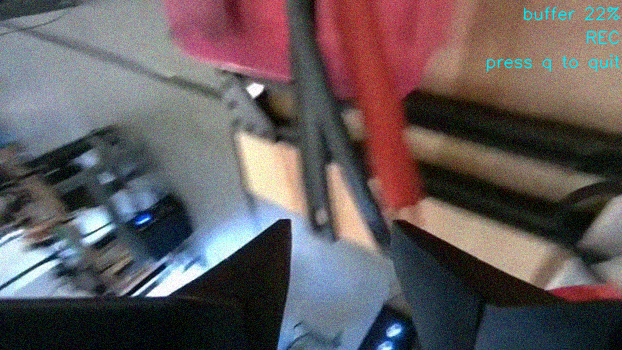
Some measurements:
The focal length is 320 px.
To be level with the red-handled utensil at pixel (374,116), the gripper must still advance 5.2 cm.
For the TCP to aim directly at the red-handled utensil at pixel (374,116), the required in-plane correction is 1.8 cm to the right and 3.2 cm up.
